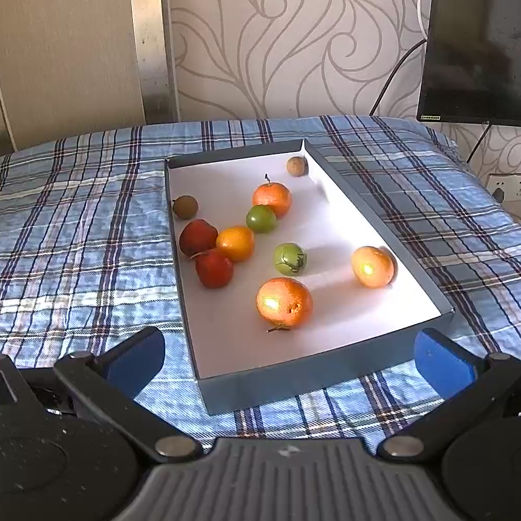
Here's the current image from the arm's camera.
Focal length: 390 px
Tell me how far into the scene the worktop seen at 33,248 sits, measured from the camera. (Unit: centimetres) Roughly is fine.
That's 35 centimetres.

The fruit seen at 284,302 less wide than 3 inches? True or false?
True

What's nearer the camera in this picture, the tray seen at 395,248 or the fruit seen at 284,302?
The fruit is closer to the camera.

